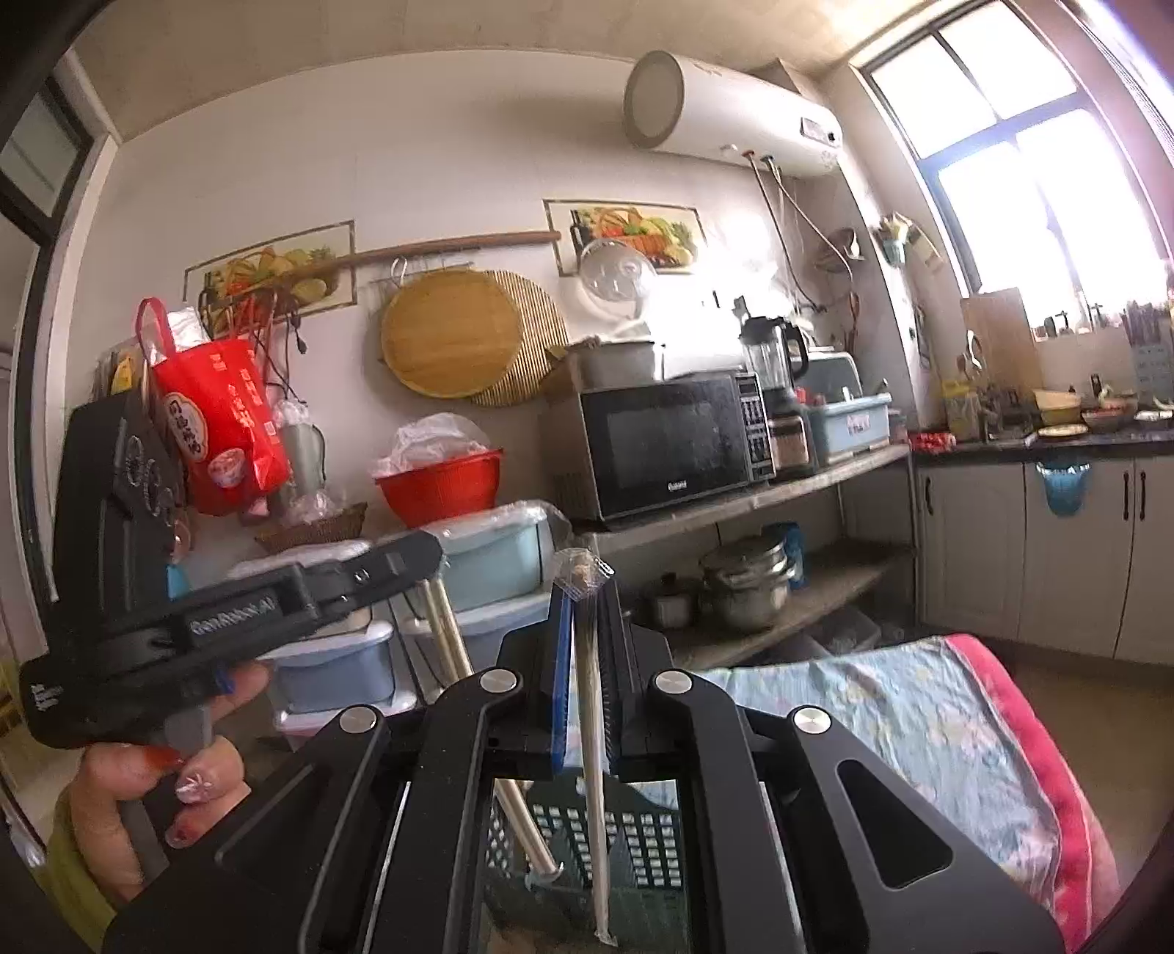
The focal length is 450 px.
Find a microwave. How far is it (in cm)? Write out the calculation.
Pixel: (621, 452)
Edges: (644, 383), (669, 507)
Size in the image = √((669 - 644)² + (507 - 383)²) = 126 px
Physical size ≈ 26.3 cm
Depth = focal length · physical size / size in the image = 450 · 26.3 / 126 = 93.9 cm
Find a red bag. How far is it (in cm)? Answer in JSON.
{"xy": [210, 385], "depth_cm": 71.6}
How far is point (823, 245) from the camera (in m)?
1.48
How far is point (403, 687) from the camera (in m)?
0.83
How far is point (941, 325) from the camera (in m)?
1.38
